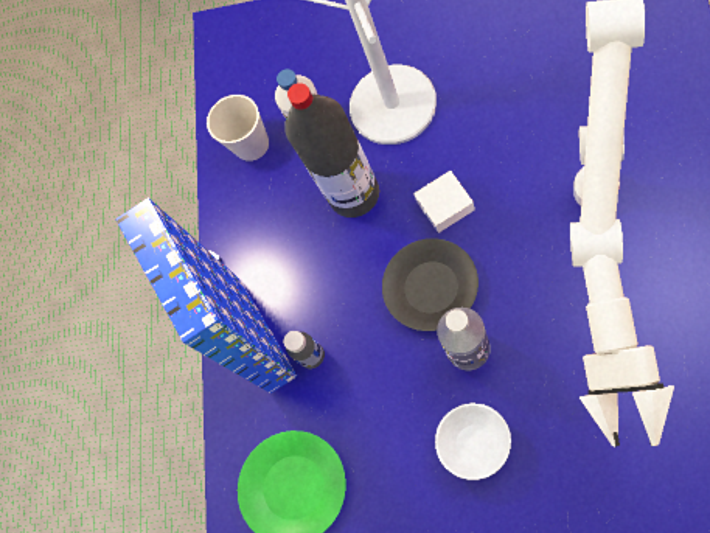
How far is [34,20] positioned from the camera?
2.53 metres

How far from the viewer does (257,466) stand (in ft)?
4.07

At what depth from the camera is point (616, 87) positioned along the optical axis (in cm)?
88.2

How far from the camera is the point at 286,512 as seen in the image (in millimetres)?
1214

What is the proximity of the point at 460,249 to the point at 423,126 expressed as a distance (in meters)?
0.23

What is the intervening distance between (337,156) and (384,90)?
8.85 inches

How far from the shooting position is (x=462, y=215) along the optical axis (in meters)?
1.30

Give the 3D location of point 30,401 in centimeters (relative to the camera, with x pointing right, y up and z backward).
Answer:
(-81.2, -34.0, -210.9)

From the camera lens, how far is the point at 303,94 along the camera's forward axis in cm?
108.6

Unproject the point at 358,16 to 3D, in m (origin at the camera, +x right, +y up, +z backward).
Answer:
(0.006, 0.350, -1.164)

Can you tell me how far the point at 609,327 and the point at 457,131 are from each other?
547 mm

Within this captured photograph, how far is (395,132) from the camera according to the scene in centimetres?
137.7

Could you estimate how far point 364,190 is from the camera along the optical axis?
4.244 feet

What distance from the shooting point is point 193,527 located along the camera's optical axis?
190.1 cm

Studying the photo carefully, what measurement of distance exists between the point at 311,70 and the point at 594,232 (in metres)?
0.71

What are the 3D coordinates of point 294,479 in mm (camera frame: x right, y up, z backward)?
(-91, -320, -1228)
